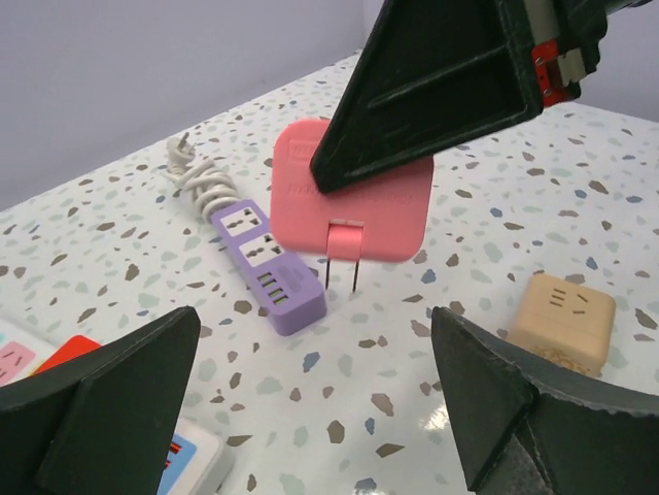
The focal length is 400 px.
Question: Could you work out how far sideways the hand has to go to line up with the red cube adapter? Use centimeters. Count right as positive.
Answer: 2.4

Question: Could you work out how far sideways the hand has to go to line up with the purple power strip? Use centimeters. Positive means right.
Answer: -3.7

